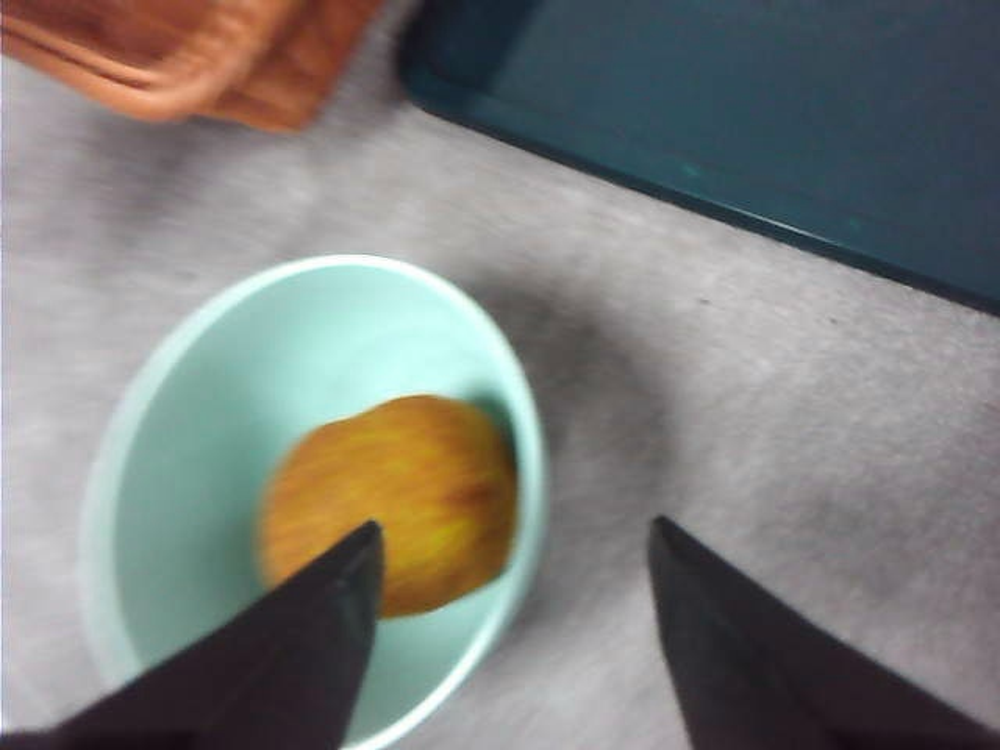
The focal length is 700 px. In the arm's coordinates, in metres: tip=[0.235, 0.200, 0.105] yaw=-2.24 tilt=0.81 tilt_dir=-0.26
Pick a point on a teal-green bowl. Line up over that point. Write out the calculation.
Teal-green bowl: pixel (317, 339)
Going straight down, the gripper lands at: (625, 576)
Gap right in the picture ~ -0.076 m
Gap up in the picture ~ 0.064 m
Picture right, in the arm's axes = (cos(yaw), sin(yaw)) = (cos(-2.24), sin(-2.24)) = (-0.620, -0.784)
Picture up, in the arm's axes = (-sin(yaw), cos(yaw)) = (0.784, -0.620)
Move = gap right * picture right + gap up * picture up = -0.076 * (-0.620, -0.784) + 0.064 * (0.784, -0.620) = (0.097, 0.020) m
New position = tip + move = (0.235, 0.200) + (0.097, 0.020) = (0.332, 0.220) m
Length of the move = sqrt(0.097**2 + 0.020**2) = 0.099 m
Lined up to begin with (within 0.02 m)? 0.099 >= 0.02, so no
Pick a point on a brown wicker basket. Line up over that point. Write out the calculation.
Brown wicker basket: pixel (266, 86)
Going straight down, the gripper lands at: (625, 576)
Gap right in the picture ~ -0.105 m
Gap up in the picture ~ 0.160 m
Picture right, in the arm's axes = (cos(yaw), sin(yaw)) = (cos(-2.24), sin(-2.24)) = (-0.620, -0.784)
Picture up, in the arm's axes = (-sin(yaw), cos(yaw)) = (0.784, -0.620)
Move = gap right * picture right + gap up * picture up = -0.105 * (-0.620, -0.784) + 0.160 * (0.784, -0.620) = (0.191, -0.017) m
New position = tip + move = (0.235, 0.200) + (0.191, -0.017) = (0.426, 0.183) m
Length of the move = sqrt(0.191**2 + (-0.017)**2) = 0.192 m
Lined up to begin with (within 0.02 m)? 0.192 >= 0.02, so no
